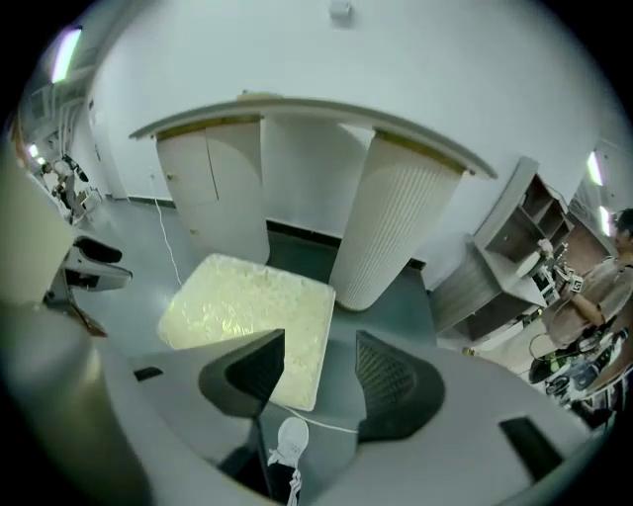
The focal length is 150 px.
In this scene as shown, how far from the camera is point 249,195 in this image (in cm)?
51.7

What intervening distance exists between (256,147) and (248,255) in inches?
18.34

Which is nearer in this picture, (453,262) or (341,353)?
(341,353)

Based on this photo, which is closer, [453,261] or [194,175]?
[194,175]

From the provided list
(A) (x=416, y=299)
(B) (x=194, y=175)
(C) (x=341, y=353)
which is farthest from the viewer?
(A) (x=416, y=299)

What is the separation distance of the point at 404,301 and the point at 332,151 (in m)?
0.929

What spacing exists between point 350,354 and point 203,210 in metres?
0.827

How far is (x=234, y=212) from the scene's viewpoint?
505mm

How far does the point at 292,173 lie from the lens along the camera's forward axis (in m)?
0.794

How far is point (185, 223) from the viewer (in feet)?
1.541

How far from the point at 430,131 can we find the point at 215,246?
74.8 centimetres

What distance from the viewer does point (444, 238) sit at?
802mm

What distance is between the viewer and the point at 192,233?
0.495 metres

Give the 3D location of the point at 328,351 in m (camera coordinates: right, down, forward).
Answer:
(0.046, 0.428, 0.586)

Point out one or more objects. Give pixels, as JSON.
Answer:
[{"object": "ribbed pedestal", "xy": [396, 218]}]

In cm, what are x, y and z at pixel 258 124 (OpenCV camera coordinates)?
(-20.9, -45.6, 40.6)

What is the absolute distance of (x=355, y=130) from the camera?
0.590 metres

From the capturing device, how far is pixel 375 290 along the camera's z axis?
0.593m
